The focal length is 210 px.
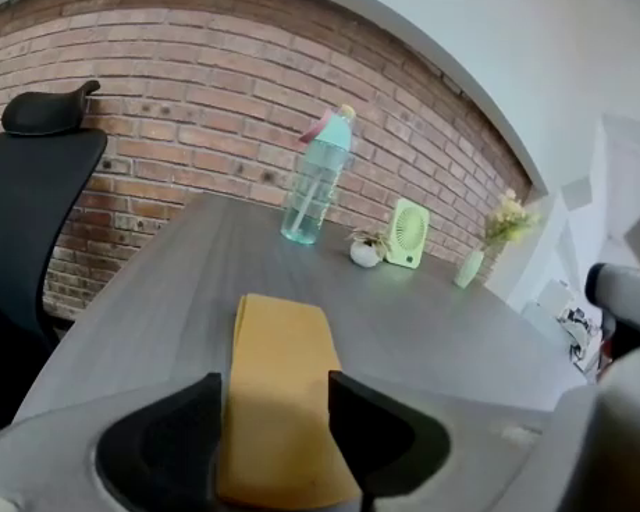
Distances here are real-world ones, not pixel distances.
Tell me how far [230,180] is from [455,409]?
27.21 inches

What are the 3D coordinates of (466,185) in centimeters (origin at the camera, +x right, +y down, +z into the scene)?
(68.9, -33.0, 89.0)

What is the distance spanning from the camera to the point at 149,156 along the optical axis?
1.512 ft

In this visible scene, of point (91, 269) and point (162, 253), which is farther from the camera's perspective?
point (91, 269)

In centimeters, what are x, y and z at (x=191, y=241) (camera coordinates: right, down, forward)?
(-18.0, -2.3, 26.2)

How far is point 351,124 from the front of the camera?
362mm

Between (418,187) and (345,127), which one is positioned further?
(418,187)

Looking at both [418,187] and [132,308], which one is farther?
[418,187]

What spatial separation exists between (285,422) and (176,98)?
2.402 feet

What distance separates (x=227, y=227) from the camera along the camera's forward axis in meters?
0.359

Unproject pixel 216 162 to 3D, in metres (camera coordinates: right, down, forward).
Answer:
(-0.294, -0.282, 0.542)

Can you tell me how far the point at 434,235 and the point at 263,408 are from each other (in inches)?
41.05

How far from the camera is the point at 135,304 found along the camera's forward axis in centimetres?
12.9

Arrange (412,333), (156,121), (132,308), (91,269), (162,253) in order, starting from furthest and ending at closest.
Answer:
(91,269)
(156,121)
(412,333)
(162,253)
(132,308)

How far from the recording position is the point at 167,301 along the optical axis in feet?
0.491

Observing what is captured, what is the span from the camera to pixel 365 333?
0.225 m

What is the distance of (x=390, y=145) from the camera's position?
0.699 metres

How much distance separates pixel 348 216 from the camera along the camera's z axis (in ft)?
2.503

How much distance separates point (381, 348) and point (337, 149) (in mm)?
323

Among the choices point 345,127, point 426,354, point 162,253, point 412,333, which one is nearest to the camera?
point 162,253

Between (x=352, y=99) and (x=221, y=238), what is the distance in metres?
0.609

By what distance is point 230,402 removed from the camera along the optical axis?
0.089 m

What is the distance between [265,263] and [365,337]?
16.2 centimetres
